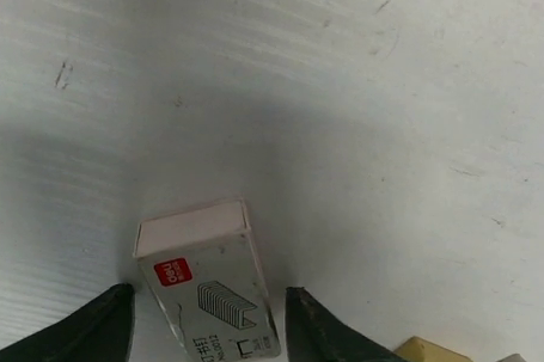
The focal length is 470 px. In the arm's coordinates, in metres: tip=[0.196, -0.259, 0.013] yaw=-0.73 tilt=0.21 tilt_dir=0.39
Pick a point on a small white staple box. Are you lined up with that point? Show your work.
Small white staple box: pixel (207, 299)
Where the gripper would land: (207, 296)
Error right in the picture ≈ 0.000 m
Error up in the picture ≈ 0.012 m
Picture right, in the arm's axes = (cos(yaw), sin(yaw)) = (cos(-0.73), sin(-0.73)) = (0.745, -0.667)
Picture up, in the arm's axes = (-sin(yaw), cos(yaw)) = (0.667, 0.745)
Move = error right · picture right + error up · picture up = 0.000 · (0.745, -0.667) + 0.012 · (0.667, 0.745) = (0.008, 0.009) m
Target = tip + move = (0.196, -0.259) + (0.008, 0.009) = (0.204, -0.250) m
Distance to move = √(0.008² + 0.009²) = 0.012 m
Lined up (within 0.02 m)? 0.012 < 0.02, so yes
